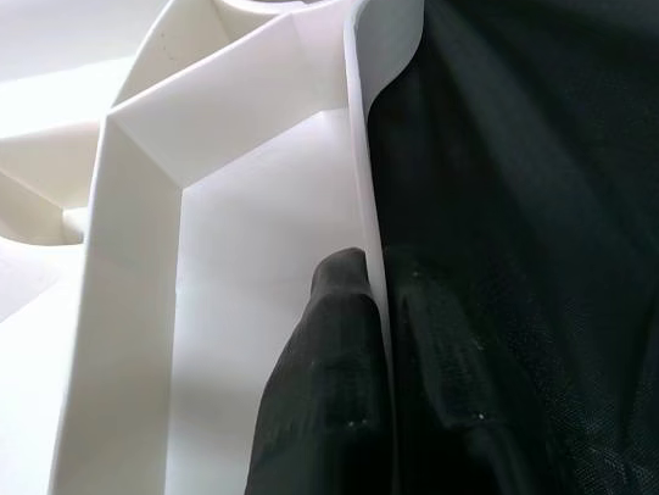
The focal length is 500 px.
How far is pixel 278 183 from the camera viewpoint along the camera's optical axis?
0.148 metres

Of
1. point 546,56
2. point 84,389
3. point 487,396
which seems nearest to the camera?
point 487,396

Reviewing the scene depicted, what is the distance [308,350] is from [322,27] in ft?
0.311

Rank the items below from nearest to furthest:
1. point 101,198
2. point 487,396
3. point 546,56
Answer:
point 487,396 < point 101,198 < point 546,56

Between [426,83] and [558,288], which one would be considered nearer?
[558,288]

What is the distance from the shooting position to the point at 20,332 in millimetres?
150

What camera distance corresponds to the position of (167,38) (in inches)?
5.90

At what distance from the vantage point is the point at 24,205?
156mm

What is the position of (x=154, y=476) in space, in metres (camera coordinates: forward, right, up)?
(0.113, -0.039, -0.051)

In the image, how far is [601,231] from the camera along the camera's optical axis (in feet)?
0.400

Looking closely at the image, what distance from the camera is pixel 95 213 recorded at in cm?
12.0

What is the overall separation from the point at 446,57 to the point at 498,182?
0.048m

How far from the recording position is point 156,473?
113 millimetres

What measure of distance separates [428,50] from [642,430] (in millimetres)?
120

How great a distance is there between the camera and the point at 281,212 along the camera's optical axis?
0.143 meters

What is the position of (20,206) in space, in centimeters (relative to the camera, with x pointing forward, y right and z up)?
(15.5, -9.7, 1.3)

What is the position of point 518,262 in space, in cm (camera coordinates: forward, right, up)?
(12.3, 4.7, -0.4)

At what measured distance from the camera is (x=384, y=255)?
84 mm

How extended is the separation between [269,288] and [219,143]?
0.048m

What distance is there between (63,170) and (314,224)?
0.084m

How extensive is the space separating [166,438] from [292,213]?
66mm

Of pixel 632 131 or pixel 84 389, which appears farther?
pixel 632 131

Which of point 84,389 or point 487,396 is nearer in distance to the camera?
point 487,396
